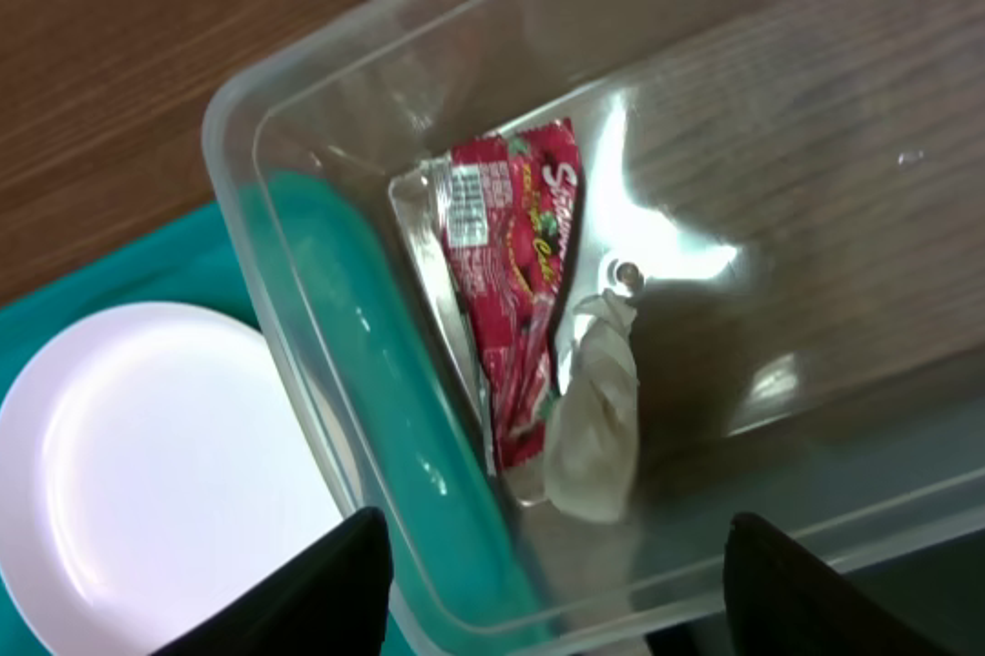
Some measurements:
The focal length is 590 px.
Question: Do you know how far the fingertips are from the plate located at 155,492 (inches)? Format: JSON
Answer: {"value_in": 10.4}

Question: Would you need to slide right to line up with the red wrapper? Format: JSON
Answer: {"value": false}

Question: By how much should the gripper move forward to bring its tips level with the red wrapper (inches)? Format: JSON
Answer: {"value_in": 6.3}

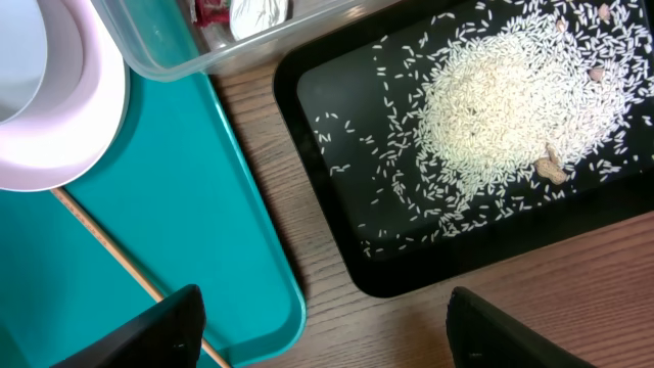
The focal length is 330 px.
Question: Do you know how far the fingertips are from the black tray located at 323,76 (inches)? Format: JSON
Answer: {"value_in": 7.5}

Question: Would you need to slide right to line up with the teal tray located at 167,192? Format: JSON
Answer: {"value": false}

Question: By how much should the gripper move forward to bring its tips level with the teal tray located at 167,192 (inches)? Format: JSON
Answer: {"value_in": 6.9}

